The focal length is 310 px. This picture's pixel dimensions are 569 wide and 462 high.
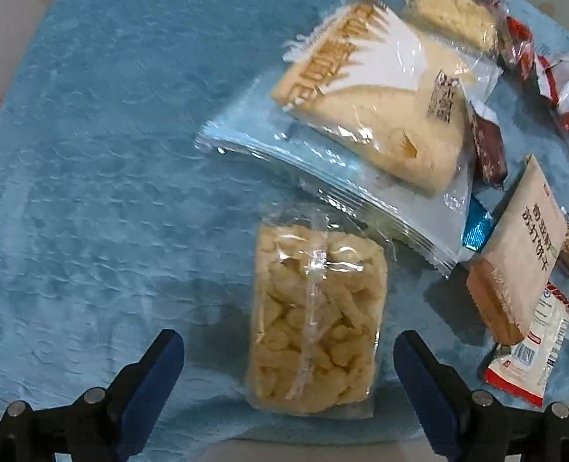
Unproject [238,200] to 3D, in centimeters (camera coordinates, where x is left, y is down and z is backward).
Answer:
(2.4, -1.6, -16.0)

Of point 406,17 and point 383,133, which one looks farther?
point 406,17

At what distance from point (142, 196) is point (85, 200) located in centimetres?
4.2

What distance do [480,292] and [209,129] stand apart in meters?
0.15

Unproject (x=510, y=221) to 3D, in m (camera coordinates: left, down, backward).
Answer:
(-0.120, -0.008, -0.131)

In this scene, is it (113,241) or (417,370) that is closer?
(417,370)

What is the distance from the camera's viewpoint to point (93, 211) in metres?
0.16

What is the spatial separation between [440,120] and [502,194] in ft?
0.28

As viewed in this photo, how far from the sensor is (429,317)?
15.6 centimetres

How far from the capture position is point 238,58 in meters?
0.17

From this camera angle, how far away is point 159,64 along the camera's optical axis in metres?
0.17

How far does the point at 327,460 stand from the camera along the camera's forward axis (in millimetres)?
128

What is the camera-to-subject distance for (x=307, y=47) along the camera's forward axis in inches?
5.21

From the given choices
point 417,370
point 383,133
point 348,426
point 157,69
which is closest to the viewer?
point 417,370

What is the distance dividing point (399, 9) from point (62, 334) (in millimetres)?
321

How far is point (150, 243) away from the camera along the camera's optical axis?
0.512ft

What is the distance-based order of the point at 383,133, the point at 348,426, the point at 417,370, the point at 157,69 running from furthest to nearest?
the point at 157,69, the point at 348,426, the point at 383,133, the point at 417,370

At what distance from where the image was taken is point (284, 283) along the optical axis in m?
0.13

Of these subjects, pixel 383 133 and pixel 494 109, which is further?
pixel 494 109

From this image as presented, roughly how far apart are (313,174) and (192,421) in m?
0.15

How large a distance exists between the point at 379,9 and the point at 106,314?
235 mm

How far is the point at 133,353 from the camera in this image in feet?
0.49

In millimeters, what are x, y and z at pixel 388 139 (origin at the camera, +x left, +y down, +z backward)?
(-45, -40, -124)
